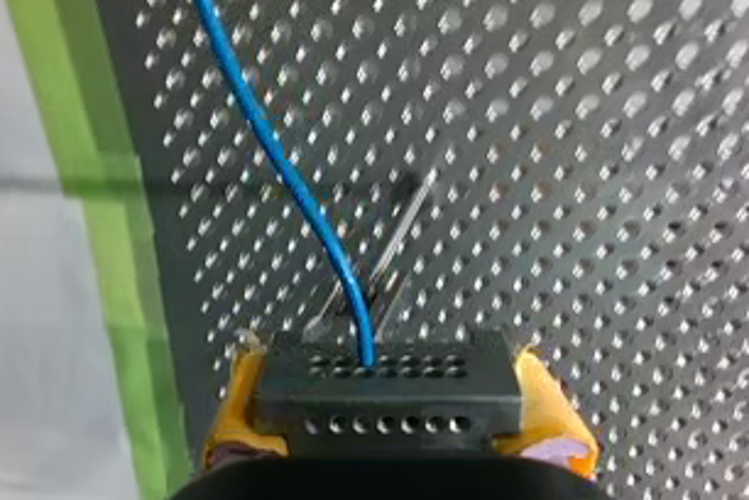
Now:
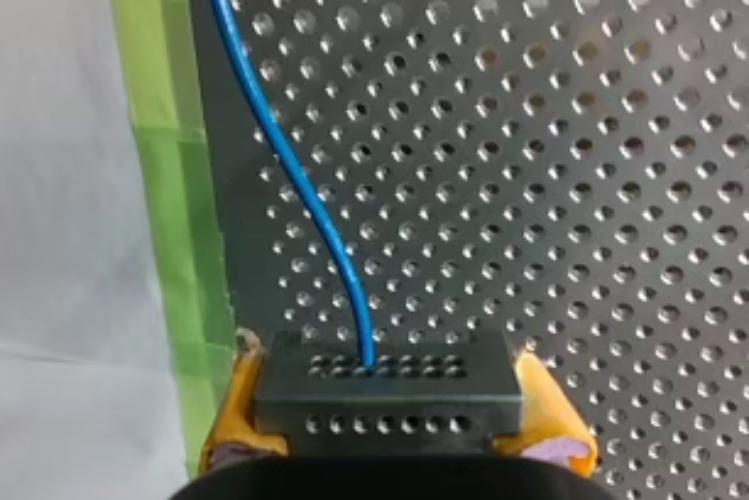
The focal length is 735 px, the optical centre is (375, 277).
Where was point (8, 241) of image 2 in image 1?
out of view
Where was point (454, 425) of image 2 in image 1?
moved
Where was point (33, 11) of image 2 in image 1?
[23, 234]
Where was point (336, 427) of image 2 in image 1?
moved
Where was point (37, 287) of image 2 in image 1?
[23, 435]
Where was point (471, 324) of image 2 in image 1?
hidden
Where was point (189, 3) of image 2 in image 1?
[153, 243]
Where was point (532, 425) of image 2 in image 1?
on the gripper
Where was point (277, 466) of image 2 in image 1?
on the gripper
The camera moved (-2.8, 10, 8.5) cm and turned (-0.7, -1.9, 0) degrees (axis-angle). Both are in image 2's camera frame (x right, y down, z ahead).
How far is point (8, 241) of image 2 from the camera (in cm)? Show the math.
In image 1: out of view, so can't triangulate
Estimated depth ≈ 44.8 cm
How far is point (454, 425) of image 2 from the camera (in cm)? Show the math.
In image 1: it moved, so can't triangulate
Estimated depth ≈ 12.0 cm
